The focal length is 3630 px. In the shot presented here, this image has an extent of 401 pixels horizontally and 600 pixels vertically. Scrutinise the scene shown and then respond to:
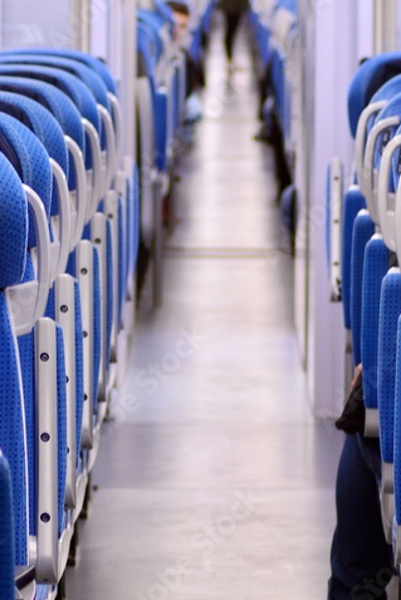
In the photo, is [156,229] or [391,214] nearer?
[391,214]

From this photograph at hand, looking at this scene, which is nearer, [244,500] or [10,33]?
[244,500]

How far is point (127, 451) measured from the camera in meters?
14.0

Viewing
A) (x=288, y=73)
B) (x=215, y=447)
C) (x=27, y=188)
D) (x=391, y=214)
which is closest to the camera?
(x=27, y=188)

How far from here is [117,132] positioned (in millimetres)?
13958

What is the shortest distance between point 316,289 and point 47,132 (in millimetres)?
6579

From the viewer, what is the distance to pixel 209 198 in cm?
2916

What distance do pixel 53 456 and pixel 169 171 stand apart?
695 inches

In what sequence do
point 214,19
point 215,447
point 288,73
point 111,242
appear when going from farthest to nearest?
point 214,19
point 288,73
point 215,447
point 111,242

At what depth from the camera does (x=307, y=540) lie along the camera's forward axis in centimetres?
1165

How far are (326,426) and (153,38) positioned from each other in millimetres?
9402

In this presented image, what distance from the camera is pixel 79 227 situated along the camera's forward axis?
9688 millimetres

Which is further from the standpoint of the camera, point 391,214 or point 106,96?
point 106,96

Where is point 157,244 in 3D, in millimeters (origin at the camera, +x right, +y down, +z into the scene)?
(-241, -315, 20448)

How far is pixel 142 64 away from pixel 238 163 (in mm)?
12811

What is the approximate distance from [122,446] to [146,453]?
25 centimetres

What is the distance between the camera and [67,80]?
37.1 feet

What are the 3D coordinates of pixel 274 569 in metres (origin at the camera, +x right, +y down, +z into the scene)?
(0.23, 0.82, 11.00)

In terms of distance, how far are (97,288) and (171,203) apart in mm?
16287

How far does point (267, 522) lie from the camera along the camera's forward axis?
12050 millimetres

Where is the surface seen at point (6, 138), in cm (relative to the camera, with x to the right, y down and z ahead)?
(-39, -33, 734)

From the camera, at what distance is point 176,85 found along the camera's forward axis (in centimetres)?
2864

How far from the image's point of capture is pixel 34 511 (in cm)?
736
